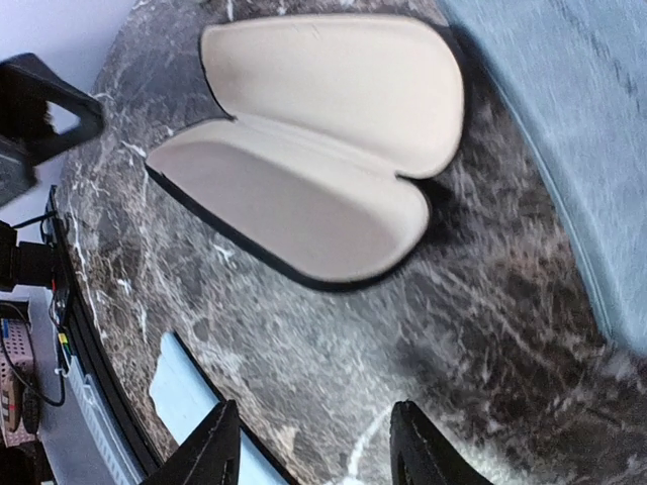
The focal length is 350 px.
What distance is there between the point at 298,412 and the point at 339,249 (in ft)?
0.301

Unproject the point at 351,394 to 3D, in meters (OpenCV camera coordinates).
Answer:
(0.016, 0.066, 0.141)

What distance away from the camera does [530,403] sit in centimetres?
9.9

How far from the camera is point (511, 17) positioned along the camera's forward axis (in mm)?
84

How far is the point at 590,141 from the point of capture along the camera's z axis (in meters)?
0.070

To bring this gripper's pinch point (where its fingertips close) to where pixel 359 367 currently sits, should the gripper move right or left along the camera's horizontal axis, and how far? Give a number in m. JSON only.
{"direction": "right", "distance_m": 0.019}

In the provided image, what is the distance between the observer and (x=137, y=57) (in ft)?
1.130

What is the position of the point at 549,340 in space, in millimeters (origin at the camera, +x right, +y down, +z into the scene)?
(83, 34, 99)

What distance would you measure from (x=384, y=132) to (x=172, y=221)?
6.68 inches

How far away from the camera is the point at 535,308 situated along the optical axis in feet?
0.341

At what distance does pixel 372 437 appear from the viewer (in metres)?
0.132

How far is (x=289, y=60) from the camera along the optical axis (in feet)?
0.467

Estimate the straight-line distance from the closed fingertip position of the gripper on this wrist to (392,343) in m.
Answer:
0.053

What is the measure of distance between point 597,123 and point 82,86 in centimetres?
65.6

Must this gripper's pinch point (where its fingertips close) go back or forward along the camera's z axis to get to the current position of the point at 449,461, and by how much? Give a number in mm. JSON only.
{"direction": "back", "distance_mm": 32}

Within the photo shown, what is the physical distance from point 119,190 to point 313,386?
27.1cm

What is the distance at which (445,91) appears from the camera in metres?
0.099

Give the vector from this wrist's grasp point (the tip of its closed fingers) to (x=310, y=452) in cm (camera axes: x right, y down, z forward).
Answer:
(-0.2, 5.0, 5.5)

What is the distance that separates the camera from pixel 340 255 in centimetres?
11.1

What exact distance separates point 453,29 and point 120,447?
0.407m

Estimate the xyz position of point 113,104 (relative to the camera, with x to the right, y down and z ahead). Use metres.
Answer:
(-0.252, -0.175, 0.363)

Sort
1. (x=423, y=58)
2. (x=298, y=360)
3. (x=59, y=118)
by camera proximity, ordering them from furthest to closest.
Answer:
(x=59, y=118) > (x=298, y=360) > (x=423, y=58)

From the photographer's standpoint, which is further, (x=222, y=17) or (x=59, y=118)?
(x=59, y=118)

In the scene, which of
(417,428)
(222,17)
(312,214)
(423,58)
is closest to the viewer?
(417,428)

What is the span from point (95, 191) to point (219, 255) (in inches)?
10.22

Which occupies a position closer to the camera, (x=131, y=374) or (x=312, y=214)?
(x=312, y=214)

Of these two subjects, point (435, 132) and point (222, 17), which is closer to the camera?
point (435, 132)
